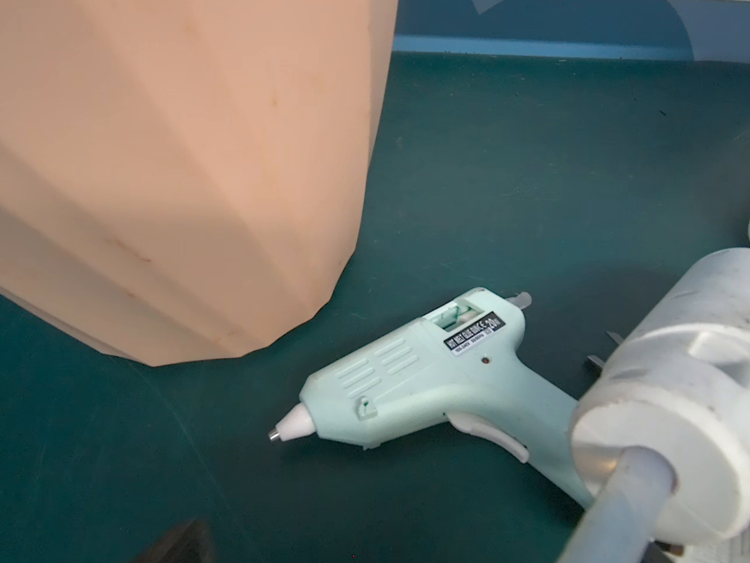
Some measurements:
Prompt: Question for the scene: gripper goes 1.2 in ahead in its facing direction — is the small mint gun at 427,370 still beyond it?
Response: yep

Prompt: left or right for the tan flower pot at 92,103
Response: left

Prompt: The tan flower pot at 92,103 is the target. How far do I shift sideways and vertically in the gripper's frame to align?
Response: 50 mm to the left; 86 mm up

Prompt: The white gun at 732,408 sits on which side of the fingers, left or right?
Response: right

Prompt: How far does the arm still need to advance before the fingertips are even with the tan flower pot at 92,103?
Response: about 8 mm

